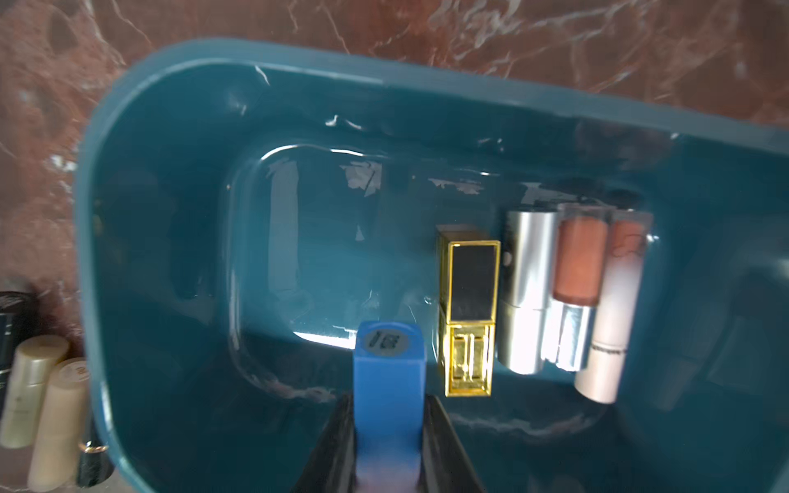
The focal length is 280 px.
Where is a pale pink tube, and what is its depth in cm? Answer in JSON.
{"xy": [614, 307], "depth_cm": 13.1}
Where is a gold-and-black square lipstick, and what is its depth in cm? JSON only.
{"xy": [469, 307], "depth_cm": 13.0}
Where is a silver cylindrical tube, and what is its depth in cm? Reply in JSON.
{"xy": [527, 290], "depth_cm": 12.9}
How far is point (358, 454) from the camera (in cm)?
7.8
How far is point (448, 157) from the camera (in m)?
0.134
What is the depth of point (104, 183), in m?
0.084
